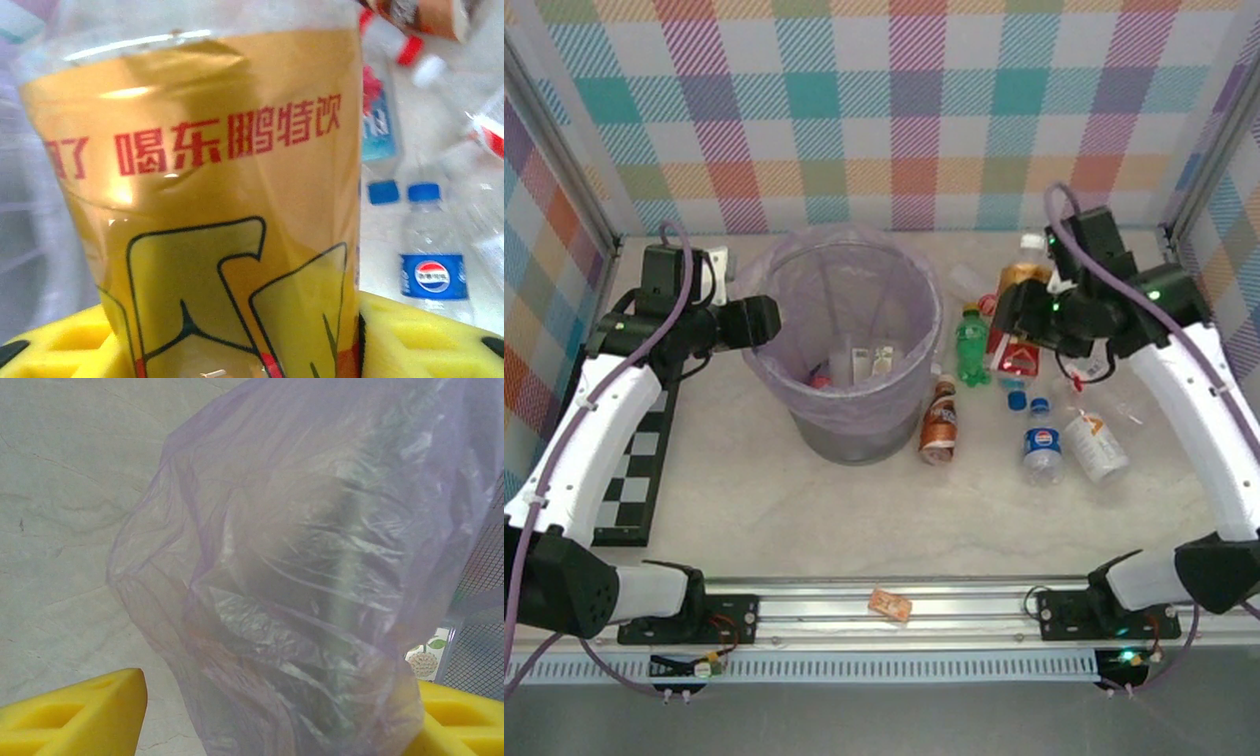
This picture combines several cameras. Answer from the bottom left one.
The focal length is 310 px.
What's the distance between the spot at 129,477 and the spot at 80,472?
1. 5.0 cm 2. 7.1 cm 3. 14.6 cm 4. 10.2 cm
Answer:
1.
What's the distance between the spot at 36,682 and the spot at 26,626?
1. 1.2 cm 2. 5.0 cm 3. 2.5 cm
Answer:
2.
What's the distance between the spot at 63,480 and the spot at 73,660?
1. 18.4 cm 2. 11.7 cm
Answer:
1.
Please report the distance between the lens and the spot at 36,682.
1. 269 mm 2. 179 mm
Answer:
1.
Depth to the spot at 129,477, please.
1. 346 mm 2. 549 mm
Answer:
1.
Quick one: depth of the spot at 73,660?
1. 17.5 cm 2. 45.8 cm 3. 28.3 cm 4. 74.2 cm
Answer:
3.
